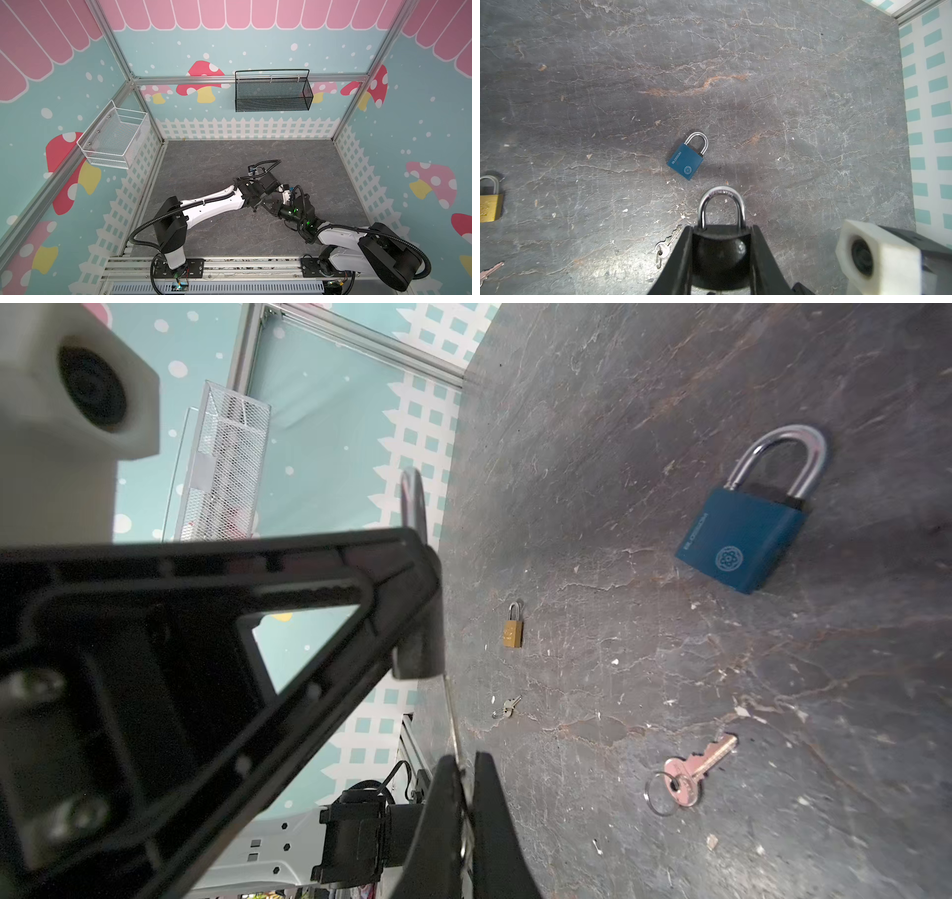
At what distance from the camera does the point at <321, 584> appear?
That's 6.9 centimetres.
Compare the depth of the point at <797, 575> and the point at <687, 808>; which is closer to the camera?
Should be the point at <797, 575>.
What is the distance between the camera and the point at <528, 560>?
33.2 centimetres, roughly.
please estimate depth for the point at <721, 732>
Maybe 14.7 centimetres.
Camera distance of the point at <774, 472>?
It's 14.4 centimetres away.
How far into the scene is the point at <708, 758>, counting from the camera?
Looks like 14.9 centimetres.
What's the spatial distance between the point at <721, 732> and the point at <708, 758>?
About 1.3 centimetres.
